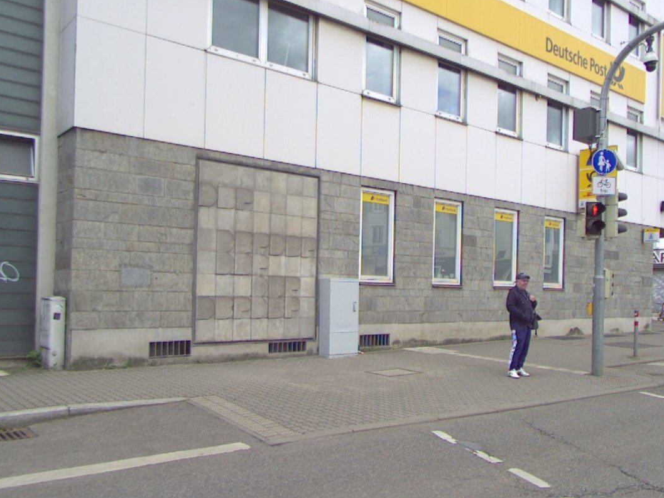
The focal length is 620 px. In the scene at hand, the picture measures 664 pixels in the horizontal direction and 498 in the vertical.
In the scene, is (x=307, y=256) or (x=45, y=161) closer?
(x=45, y=161)

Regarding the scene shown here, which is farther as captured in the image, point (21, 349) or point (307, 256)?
point (307, 256)

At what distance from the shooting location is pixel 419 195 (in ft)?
46.4

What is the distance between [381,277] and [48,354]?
6.95 metres

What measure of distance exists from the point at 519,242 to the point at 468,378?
8284mm

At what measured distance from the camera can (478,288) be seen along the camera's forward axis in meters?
15.5

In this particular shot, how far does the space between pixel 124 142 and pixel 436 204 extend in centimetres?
766

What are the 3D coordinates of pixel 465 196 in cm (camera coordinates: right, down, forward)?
(318, -119, 1519)

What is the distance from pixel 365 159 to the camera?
13.0m

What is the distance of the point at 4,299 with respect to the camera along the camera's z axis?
928 centimetres

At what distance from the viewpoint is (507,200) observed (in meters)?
16.3

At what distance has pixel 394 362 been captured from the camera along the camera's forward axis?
1076 cm

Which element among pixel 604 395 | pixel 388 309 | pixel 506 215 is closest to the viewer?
pixel 604 395

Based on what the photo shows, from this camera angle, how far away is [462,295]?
15.1m

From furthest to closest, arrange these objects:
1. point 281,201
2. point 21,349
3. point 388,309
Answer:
point 388,309, point 281,201, point 21,349

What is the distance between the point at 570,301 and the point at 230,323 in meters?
11.5

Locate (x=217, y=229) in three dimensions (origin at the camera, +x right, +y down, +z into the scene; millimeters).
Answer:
(-1988, -321, 10603)

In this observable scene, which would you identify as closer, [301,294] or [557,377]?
[557,377]

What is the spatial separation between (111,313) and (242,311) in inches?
94.9

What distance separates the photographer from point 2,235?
9264 millimetres

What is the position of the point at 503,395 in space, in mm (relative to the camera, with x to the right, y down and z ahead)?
(2228, 1839, 8175)

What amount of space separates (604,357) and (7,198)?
36.4 ft

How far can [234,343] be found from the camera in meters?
10.8
